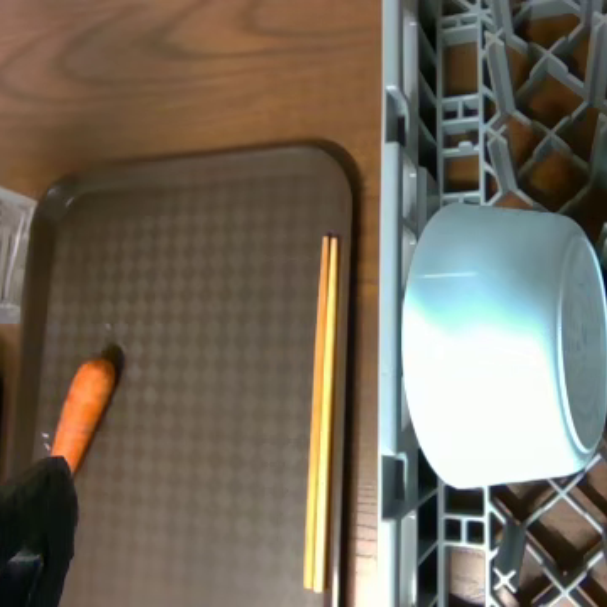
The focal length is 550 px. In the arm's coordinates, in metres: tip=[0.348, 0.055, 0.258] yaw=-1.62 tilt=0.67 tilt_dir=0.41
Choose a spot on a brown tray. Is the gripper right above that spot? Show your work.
Brown tray: pixel (177, 241)
Where the gripper would land: (461, 446)
Offset right in the picture ≈ -0.251 m
Offset up in the picture ≈ 0.134 m
Picture right, in the arm's axes = (cos(yaw), sin(yaw)) = (cos(-1.62), sin(-1.62)) = (-0.049, -0.999)
Picture up, in the arm's axes = (-sin(yaw), cos(yaw)) = (0.999, -0.049)
Move = offset right × picture right + offset up × picture up = -0.251 × (-0.049, -0.999) + 0.134 × (0.999, -0.049) = (0.146, 0.244) m
Goal = tip + move = (0.348, 0.055) + (0.146, 0.244) = (0.494, 0.299) m
Length of the move = √(0.146² + 0.244²) = 0.284 m
Lined up (within 0.02 m)? 0.284 ≥ 0.02, so no
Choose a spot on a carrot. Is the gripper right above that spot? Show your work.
Carrot: pixel (95, 376)
Where the gripper would land: (461, 446)
Offset right in the picture ≈ -0.309 m
Offset up in the picture ≈ 0.027 m
Picture right, in the arm's axes = (cos(yaw), sin(yaw)) = (cos(-1.62), sin(-1.62)) = (-0.049, -0.999)
Picture up, in the arm's axes = (-sin(yaw), cos(yaw)) = (0.999, -0.049)
Move = offset right × picture right + offset up × picture up = -0.309 × (-0.049, -0.999) + 0.027 × (0.999, -0.049) = (0.042, 0.307) m
Goal = tip + move = (0.348, 0.055) + (0.042, 0.307) = (0.390, 0.362) m
Length of the move = √(0.042² + 0.307²) = 0.310 m
Lined up (within 0.02 m)? 0.310 ≥ 0.02, so no
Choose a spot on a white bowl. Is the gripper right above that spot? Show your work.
White bowl: pixel (503, 312)
Where the gripper would land: (461, 446)
Offset right in the picture ≈ 0.016 m
Offset up in the picture ≈ 0.045 m
Picture right, in the arm's axes = (cos(yaw), sin(yaw)) = (cos(-1.62), sin(-1.62)) = (-0.049, -0.999)
Picture up, in the arm's axes = (-sin(yaw), cos(yaw)) = (0.999, -0.049)
Move = offset right × picture right + offset up × picture up = 0.016 × (-0.049, -0.999) + 0.045 × (0.999, -0.049) = (0.044, -0.018) m
Goal = tip + move = (0.348, 0.055) + (0.044, -0.018) = (0.392, 0.037) m
Length of the move = √(0.044² + (-0.018)²) = 0.048 m
Lined up (within 0.02 m)? 0.048 ≥ 0.02, so no
